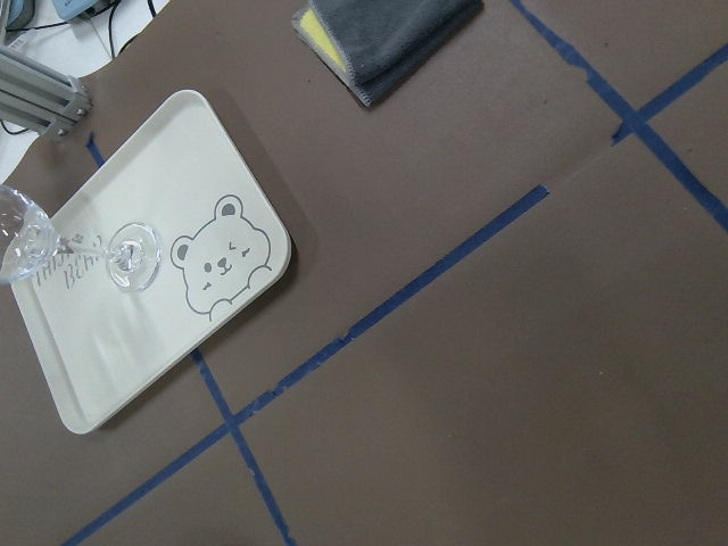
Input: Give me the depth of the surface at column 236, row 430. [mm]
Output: 455 mm.
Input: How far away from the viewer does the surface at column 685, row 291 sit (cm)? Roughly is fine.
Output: 33 cm.
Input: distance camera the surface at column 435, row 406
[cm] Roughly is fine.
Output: 39 cm.
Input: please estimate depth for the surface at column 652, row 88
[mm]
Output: 355 mm.
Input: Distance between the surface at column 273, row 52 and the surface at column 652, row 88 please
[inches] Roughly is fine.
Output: 13 in.
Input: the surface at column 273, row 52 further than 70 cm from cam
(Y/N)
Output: N.
